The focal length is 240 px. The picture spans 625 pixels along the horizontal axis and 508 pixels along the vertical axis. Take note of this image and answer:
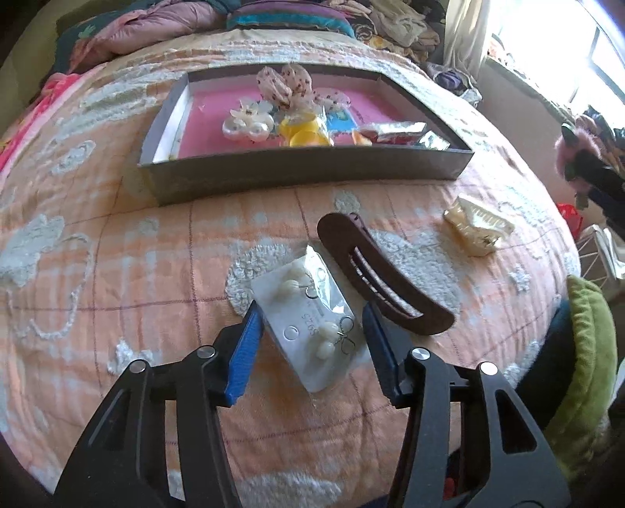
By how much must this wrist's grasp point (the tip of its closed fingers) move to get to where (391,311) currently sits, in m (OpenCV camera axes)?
(0.048, 0.003, 0.006)

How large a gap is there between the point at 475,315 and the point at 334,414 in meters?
0.127

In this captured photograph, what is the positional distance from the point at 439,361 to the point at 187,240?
0.149 meters

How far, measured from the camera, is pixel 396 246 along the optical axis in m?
0.169

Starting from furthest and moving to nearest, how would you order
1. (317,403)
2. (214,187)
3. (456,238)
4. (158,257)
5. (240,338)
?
1. (456,238)
2. (214,187)
3. (158,257)
4. (317,403)
5. (240,338)

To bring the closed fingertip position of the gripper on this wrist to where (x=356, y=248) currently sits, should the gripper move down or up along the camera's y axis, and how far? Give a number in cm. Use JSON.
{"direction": "up", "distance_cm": 3.5}

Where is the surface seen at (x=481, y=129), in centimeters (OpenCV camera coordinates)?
(33.4, -23.6, 34.5)

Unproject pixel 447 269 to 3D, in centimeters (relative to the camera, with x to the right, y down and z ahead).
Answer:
(10.7, 1.6, 16.8)

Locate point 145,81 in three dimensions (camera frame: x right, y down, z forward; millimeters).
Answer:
(-321, -324, 293)

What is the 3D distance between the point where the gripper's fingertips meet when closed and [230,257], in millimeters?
58

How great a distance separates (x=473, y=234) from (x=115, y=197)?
305mm

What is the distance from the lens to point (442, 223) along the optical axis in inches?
7.46

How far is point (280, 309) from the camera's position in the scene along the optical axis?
0.110 meters

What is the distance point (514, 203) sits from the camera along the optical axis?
9.46 inches

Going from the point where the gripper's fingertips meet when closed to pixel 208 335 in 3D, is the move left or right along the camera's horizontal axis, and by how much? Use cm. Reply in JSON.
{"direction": "left", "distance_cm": 5.6}

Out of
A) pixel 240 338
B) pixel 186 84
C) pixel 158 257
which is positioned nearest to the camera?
pixel 240 338

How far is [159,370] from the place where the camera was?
0.065 m

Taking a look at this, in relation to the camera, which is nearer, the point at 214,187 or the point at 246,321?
the point at 246,321

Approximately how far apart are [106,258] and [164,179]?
70mm

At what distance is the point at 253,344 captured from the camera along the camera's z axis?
9.7cm

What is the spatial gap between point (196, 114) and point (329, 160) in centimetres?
18.5

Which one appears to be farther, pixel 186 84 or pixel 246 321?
pixel 186 84

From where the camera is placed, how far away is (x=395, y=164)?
18.4 cm

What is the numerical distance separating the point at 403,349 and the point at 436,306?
65 millimetres

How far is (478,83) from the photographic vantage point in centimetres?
111.8

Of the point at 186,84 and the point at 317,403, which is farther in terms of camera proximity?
the point at 186,84

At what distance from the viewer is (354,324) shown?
0.111m
